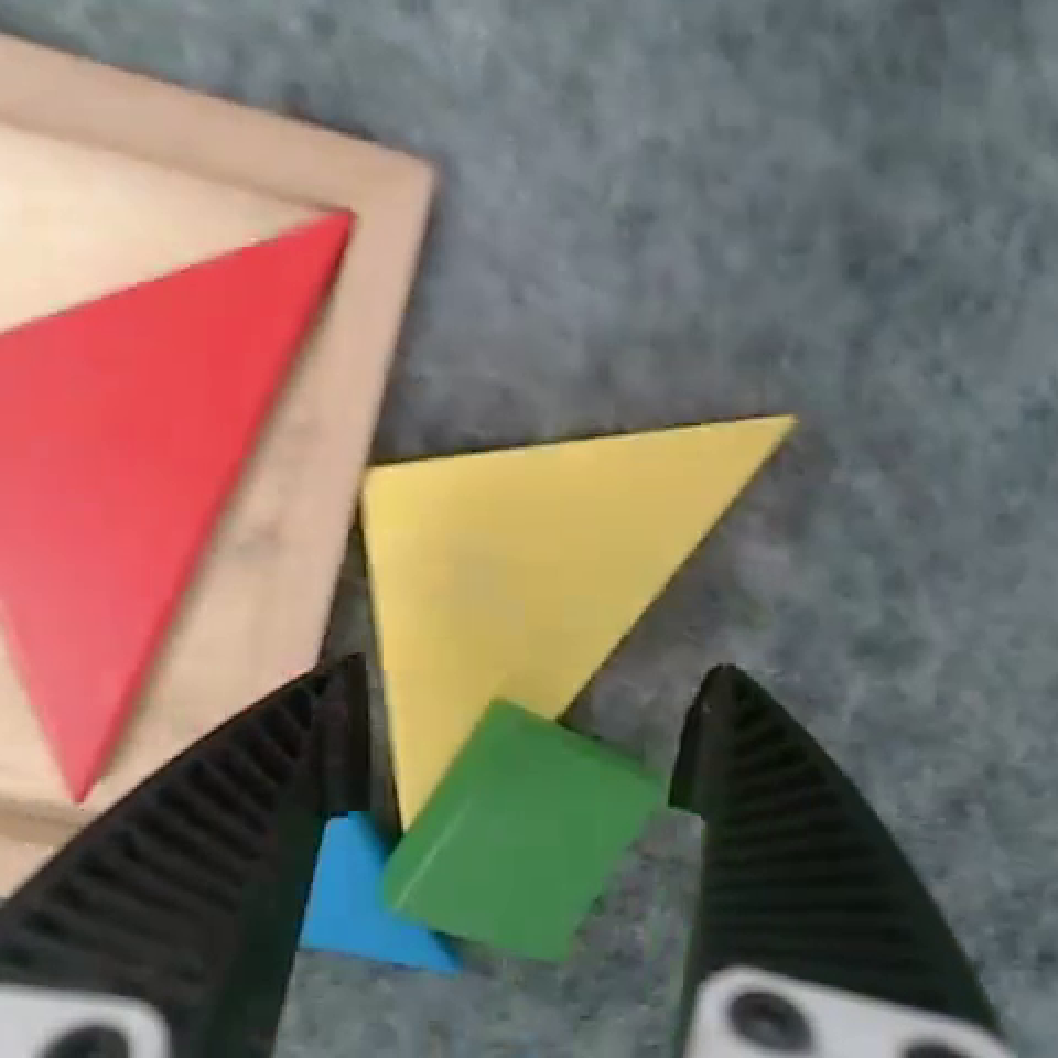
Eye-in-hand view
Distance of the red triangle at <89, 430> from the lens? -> 153 mm
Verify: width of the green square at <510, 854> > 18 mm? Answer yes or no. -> yes
